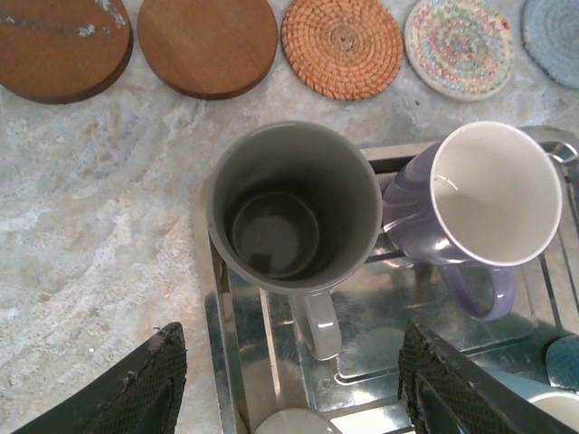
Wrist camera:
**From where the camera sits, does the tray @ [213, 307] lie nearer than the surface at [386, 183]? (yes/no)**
yes

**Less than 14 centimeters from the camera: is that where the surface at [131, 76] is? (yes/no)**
no

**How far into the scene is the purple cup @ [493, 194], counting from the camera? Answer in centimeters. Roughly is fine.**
26 centimeters

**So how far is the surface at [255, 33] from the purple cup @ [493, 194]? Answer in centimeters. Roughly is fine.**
22 centimeters

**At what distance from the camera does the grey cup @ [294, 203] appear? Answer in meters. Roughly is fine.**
0.27 meters

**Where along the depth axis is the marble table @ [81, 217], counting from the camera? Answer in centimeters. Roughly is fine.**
25 centimeters

